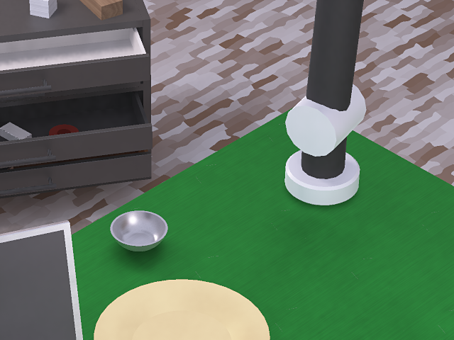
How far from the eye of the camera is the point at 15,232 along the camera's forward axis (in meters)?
2.345

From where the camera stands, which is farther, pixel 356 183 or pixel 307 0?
pixel 307 0

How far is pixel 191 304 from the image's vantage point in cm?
254.7

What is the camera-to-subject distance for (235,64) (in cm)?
475.6

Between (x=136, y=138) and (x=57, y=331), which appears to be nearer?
(x=57, y=331)

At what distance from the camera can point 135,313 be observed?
99.48 inches

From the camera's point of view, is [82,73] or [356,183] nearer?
[356,183]

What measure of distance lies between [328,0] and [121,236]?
1.506 feet

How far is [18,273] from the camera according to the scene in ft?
7.754

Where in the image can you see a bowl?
[139, 230]

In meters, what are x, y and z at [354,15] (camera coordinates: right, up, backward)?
(0.179, 0.217, -2.575)

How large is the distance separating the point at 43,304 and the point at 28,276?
0.154 ft

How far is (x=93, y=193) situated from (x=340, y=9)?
1823 millimetres

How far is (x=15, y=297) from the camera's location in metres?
2.374

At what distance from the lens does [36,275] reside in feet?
7.786

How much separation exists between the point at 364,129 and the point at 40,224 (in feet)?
2.836

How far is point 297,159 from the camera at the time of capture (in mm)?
2781

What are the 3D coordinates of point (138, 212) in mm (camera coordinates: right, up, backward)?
(-129, -62, -2682)
